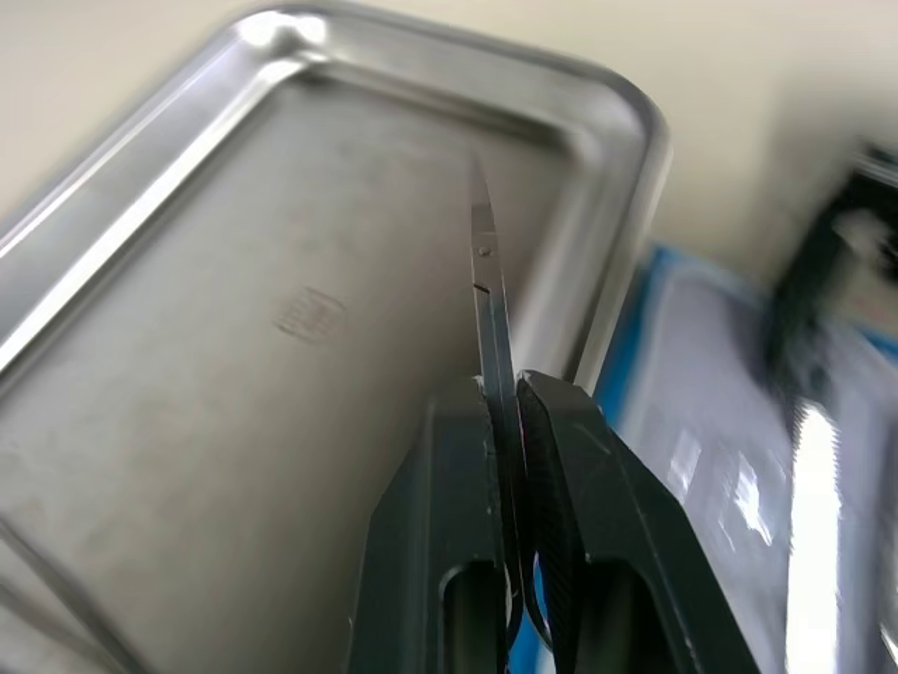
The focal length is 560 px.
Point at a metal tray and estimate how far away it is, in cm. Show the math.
Location: (235, 291)
Endpoints: (63, 561), (530, 50)
Span in the image = sqrt((530 - 63)^2 + (561 - 50)^2) = 692 px
Real span: about 25.6 cm
Depth = focal length * real span / span in the image = 560 * 25.6 / 692 = 20.7 cm
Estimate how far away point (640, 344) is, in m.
0.185
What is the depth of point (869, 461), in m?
0.161
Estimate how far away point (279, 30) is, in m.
0.263
